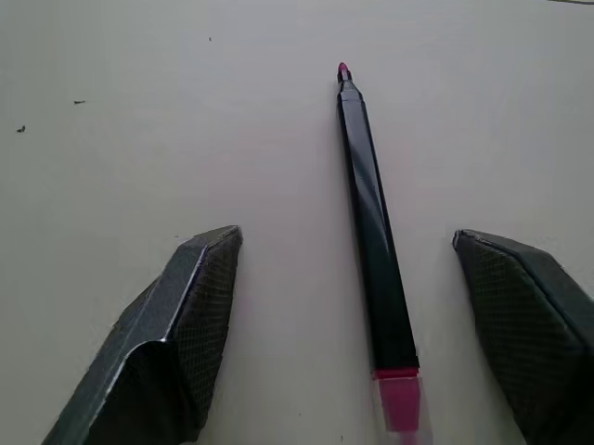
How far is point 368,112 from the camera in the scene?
0.411 ft

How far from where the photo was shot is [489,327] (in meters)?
0.08

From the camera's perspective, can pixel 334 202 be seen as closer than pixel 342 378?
No

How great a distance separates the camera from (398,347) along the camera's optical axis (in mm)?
81

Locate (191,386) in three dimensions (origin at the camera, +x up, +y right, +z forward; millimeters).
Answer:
(-30, -18, 67)

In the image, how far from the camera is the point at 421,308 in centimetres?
9.8

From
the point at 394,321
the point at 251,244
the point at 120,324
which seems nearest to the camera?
the point at 120,324

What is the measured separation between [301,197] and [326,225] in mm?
12

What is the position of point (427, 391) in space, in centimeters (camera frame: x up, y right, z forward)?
(-4.2, 3.3, 8.9)

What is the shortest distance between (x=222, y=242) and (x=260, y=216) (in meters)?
0.03

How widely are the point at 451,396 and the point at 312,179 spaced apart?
0.230ft

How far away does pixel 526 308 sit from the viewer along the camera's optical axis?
0.07 metres

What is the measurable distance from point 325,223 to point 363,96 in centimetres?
5.1

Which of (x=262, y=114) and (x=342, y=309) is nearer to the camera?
(x=342, y=309)

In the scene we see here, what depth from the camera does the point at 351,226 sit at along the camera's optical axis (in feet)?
0.36

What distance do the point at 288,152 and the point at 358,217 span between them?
35mm

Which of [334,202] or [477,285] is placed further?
[334,202]

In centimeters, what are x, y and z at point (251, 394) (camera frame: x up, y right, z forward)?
(-4.2, -1.0, 8.9)

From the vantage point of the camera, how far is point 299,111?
126mm

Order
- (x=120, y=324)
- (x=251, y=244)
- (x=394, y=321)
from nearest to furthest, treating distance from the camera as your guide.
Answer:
(x=120, y=324), (x=394, y=321), (x=251, y=244)

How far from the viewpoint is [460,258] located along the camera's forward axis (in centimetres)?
10.2

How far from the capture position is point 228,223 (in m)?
0.11
